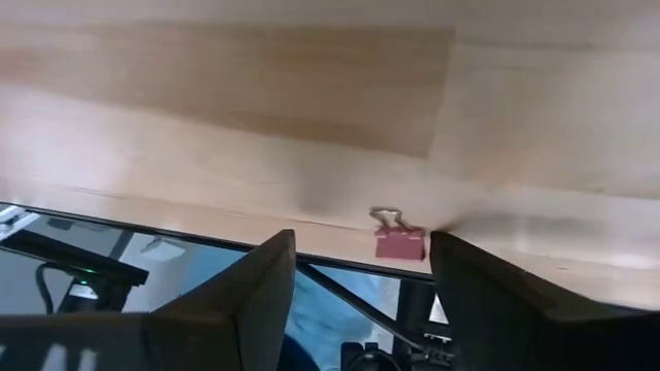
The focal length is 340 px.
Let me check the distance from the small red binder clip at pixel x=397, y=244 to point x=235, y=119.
6.9 cm
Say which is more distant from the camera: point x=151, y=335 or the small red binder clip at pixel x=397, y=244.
The small red binder clip at pixel x=397, y=244
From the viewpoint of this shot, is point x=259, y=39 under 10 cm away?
Yep
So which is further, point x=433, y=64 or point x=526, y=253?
Point x=526, y=253
